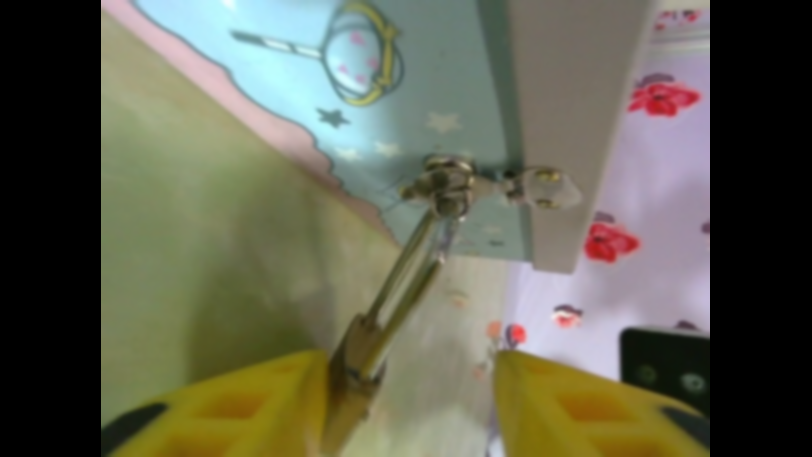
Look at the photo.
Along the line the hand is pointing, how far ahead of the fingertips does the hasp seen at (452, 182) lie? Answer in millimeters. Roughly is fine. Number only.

10

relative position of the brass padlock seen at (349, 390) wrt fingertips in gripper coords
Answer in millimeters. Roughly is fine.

left by 15 / down by 7 / back by 9

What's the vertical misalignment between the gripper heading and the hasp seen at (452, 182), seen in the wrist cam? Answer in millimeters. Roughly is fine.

up by 41

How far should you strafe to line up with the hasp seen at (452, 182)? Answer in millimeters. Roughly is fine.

right by 9

